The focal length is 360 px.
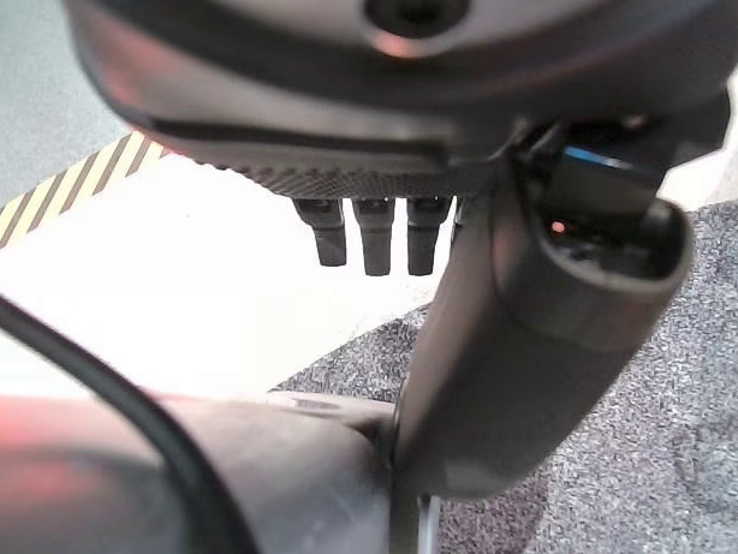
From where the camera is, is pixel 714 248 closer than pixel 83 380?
No

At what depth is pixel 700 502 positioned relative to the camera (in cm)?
34.3

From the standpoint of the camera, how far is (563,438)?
0.079 metres

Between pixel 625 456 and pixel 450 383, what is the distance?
0.415 m

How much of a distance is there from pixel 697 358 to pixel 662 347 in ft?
0.119

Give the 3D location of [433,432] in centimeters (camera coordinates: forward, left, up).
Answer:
(9.1, -1.6, -3.9)

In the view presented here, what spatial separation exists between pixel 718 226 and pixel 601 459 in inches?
12.10

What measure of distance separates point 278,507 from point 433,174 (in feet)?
0.223

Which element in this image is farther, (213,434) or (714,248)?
(714,248)

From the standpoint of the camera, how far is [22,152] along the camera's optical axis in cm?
67.5

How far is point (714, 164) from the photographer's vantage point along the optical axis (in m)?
0.441

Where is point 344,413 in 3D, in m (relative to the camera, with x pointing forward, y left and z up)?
(0.123, 0.008, -0.046)

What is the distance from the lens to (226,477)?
6.5 centimetres

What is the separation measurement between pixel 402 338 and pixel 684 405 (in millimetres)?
312

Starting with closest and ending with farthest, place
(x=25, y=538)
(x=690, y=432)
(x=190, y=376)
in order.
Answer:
1. (x=25, y=538)
2. (x=690, y=432)
3. (x=190, y=376)

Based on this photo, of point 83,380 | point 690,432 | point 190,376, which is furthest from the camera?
point 190,376

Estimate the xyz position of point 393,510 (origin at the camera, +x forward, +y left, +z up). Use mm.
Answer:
(107, -7, -70)

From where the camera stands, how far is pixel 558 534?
1.177 feet

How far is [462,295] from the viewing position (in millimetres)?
76

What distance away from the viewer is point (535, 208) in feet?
0.191

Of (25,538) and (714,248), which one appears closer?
(25,538)

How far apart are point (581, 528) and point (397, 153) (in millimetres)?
459

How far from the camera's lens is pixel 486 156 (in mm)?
62
